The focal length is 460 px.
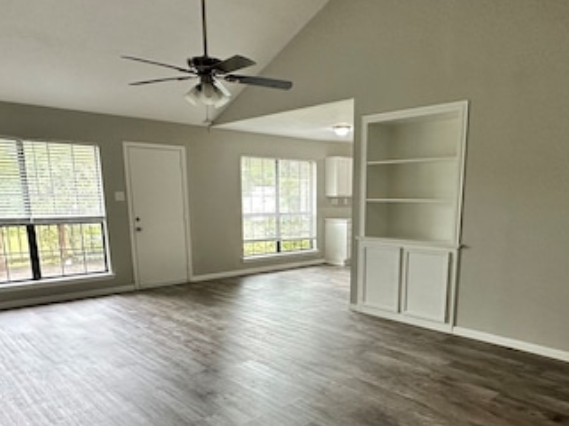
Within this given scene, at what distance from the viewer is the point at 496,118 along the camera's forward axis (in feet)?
12.8

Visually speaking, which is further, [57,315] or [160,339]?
[57,315]

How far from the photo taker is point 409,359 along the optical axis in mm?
3564

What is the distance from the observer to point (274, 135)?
8.34 metres

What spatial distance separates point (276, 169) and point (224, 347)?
4920 mm

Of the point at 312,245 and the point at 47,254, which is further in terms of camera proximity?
the point at 312,245

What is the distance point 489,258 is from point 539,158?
35.7 inches

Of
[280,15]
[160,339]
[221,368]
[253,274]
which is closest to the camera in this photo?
[221,368]

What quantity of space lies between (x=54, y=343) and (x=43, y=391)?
1.18 meters

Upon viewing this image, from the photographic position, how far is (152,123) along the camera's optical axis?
6969mm

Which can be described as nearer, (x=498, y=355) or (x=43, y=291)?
(x=498, y=355)

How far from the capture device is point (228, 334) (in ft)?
14.4

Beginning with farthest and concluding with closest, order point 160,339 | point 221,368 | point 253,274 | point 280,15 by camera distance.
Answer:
point 253,274 > point 280,15 > point 160,339 > point 221,368

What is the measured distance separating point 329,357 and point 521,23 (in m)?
3.02

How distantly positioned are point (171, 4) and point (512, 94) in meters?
3.12

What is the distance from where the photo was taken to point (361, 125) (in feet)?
16.4

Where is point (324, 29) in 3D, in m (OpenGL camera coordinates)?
(0.47, 1.91, -5.40)

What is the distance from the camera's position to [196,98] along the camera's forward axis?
3.39 m

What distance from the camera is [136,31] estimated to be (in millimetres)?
4975

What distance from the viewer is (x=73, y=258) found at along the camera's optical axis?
6405mm

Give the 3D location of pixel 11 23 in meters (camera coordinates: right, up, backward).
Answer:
(-2.31, 1.55, -4.57)

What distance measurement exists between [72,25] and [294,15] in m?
2.17

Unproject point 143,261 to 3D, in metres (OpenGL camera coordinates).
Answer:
(-1.99, -0.77, -6.83)
